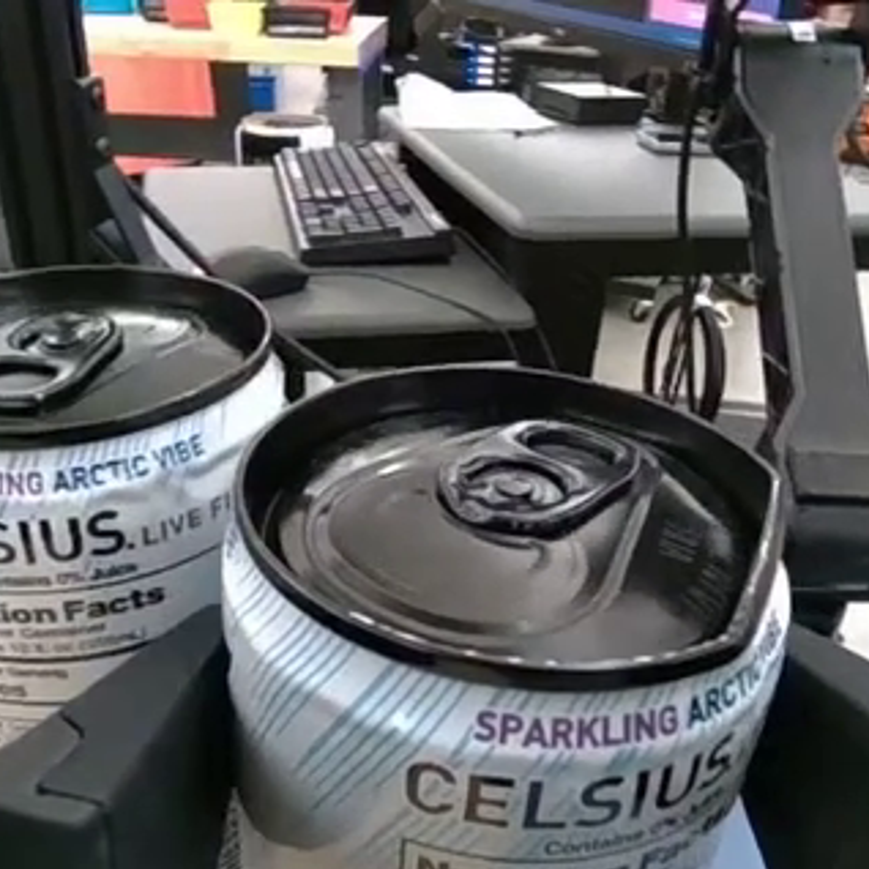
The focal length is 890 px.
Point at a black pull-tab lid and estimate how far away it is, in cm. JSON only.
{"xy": [509, 681], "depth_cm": 7.0}
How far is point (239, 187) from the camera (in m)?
1.09
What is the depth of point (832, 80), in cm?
44.9
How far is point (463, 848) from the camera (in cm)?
7.5
